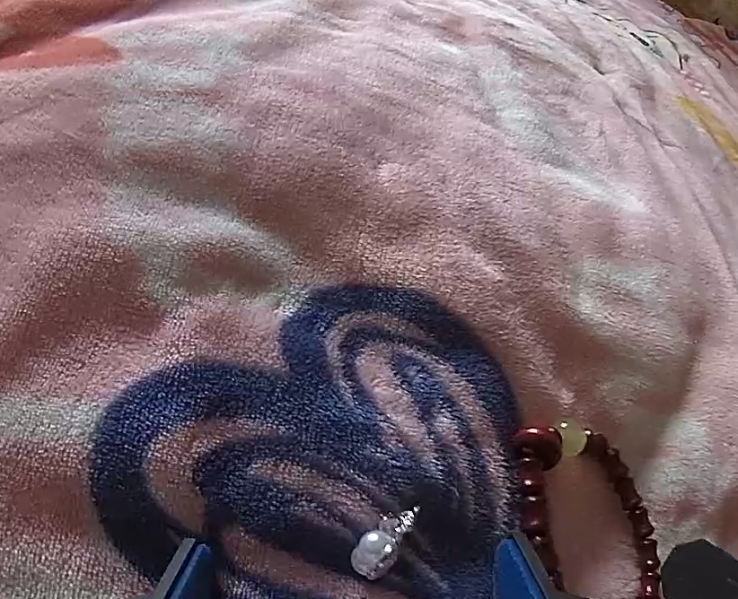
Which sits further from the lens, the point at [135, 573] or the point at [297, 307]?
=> point at [297, 307]
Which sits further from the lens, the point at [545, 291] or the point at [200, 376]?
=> point at [545, 291]
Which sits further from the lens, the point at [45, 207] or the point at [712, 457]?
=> point at [712, 457]
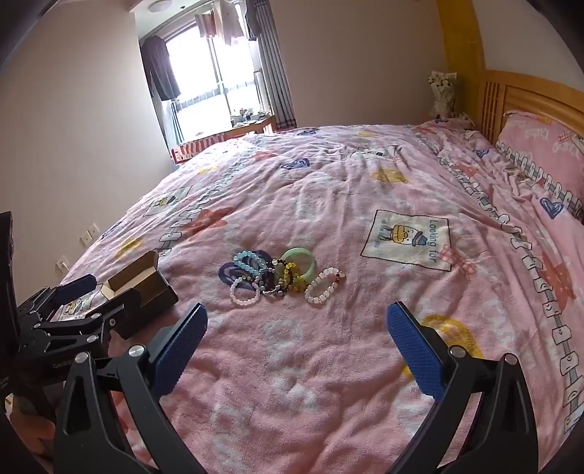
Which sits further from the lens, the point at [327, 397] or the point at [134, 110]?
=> point at [134, 110]
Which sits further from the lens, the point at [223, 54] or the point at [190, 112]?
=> point at [190, 112]
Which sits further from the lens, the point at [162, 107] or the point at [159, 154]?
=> point at [162, 107]
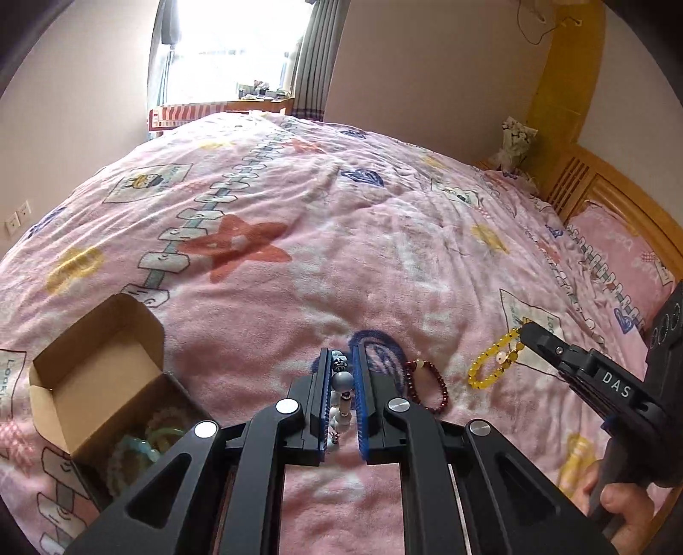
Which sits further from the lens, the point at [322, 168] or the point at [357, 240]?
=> point at [322, 168]
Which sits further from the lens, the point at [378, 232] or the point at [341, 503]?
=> point at [378, 232]
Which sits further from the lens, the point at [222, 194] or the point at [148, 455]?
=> point at [222, 194]
